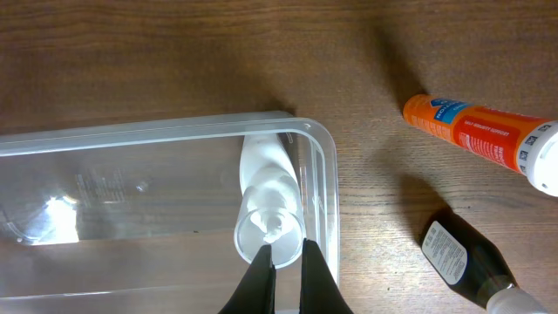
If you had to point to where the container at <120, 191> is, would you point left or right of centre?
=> Left
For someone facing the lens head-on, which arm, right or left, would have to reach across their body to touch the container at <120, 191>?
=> Left
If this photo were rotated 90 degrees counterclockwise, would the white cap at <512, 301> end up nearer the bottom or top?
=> Top
